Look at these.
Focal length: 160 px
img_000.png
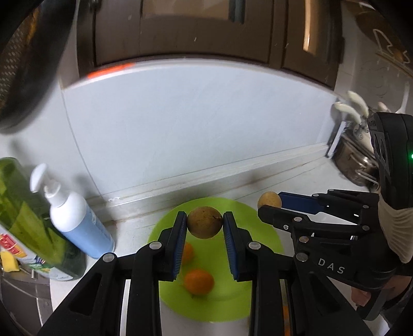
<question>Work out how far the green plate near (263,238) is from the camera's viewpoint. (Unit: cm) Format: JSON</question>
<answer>{"result_cm": 24.7}</answer>
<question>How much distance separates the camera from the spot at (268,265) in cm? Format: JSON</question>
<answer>{"result_cm": 6.3}</answer>
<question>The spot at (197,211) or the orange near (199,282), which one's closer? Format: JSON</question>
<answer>{"result": "spot at (197,211)"}</answer>
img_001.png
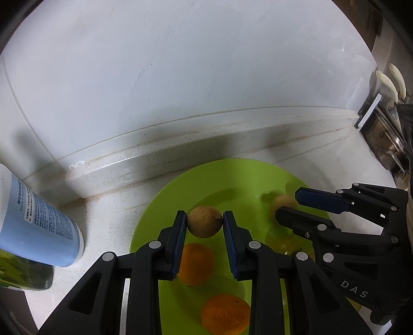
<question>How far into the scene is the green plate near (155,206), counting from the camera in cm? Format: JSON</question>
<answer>{"result_cm": 14.2}</answer>
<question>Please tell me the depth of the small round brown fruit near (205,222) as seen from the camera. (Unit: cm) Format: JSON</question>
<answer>{"result_cm": 10.8}</answer>
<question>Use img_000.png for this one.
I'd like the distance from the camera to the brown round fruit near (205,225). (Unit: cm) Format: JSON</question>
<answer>{"result_cm": 10.8}</answer>
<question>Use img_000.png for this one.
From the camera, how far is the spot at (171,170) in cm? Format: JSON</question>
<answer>{"result_cm": 27.0}</answer>
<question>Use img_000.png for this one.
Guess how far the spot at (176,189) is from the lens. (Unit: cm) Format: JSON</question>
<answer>{"result_cm": 28.6}</answer>
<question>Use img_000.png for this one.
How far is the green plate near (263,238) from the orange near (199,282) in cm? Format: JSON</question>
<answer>{"result_cm": 13.7}</answer>
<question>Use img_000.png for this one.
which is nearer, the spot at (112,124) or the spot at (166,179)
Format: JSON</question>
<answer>{"result": "spot at (112,124)"}</answer>
